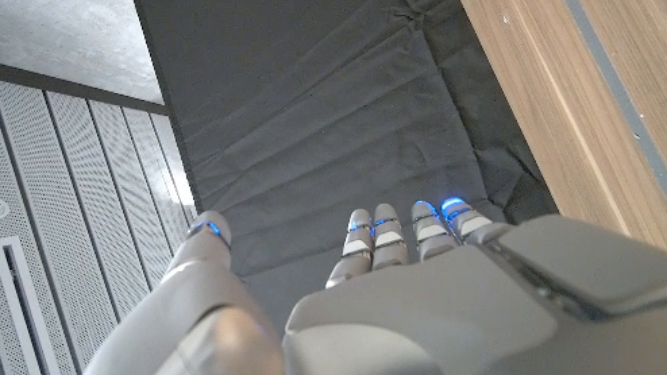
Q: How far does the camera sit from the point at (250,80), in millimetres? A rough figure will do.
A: 853 millimeters from the camera.
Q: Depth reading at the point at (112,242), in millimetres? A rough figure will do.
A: I'd say 1327 millimeters.
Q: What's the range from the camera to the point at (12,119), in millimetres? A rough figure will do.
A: Around 1141 millimeters.
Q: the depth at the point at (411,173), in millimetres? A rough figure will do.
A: Approximately 708 millimeters.
